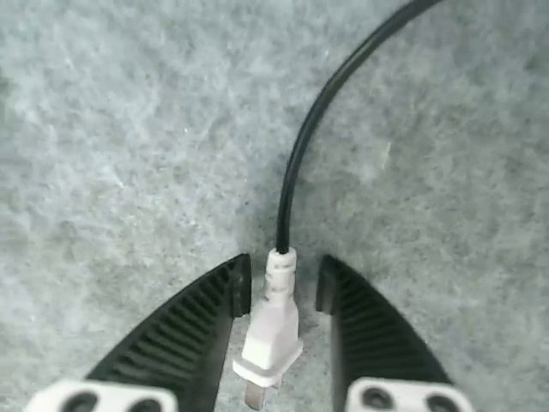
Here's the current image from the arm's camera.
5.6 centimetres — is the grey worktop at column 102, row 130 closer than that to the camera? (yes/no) no
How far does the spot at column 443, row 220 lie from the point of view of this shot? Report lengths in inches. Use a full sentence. The spot at column 443, row 220 lies at roughly 5 inches from the camera.
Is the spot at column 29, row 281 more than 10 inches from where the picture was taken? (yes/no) no
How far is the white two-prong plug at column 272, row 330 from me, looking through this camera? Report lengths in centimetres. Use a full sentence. Looking through the camera, the white two-prong plug at column 272, row 330 is about 11 centimetres away.
